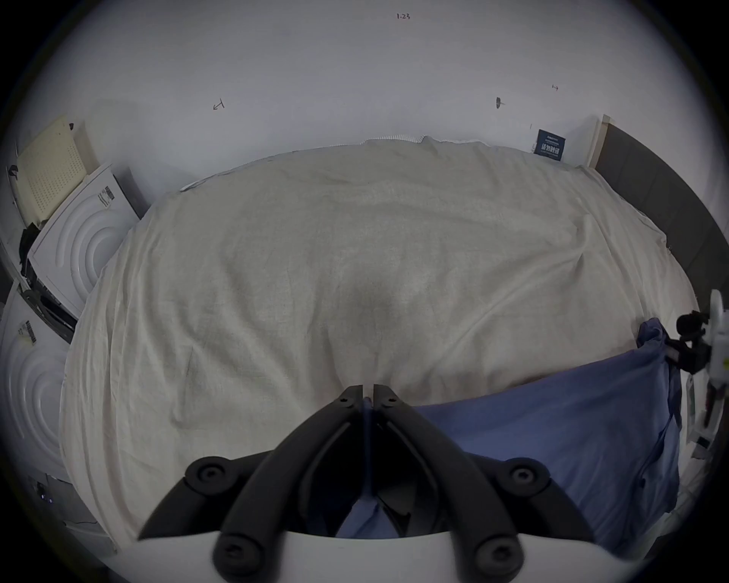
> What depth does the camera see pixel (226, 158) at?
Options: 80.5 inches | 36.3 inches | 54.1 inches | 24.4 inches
24.4 inches
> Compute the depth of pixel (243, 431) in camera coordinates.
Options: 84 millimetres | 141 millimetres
141 millimetres
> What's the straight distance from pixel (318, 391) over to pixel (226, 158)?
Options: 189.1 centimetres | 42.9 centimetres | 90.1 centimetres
90.1 centimetres
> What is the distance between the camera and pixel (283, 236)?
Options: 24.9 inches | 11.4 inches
11.4 inches
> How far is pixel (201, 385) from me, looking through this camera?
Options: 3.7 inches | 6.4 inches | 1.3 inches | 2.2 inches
6.4 inches
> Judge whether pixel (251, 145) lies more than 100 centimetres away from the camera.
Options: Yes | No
No
